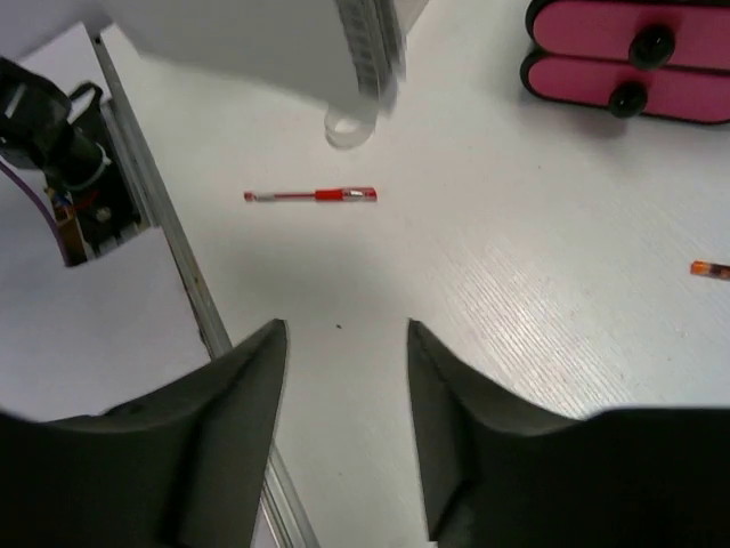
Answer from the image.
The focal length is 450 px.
Which direction and how far sideways to align the fingertips with the black knob at x=653, y=46 in millimetres? Format: JSON Count right as positive.
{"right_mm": 219}
How deep is the black knob at x=653, y=46 relative to the fingertips, in the gripper's pointing direction in millimetres? Format: JSON
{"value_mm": 263}
Moving forward 410 mm along where it's aimed, does the hand stay short of the red pen? Format: JSON
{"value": false}
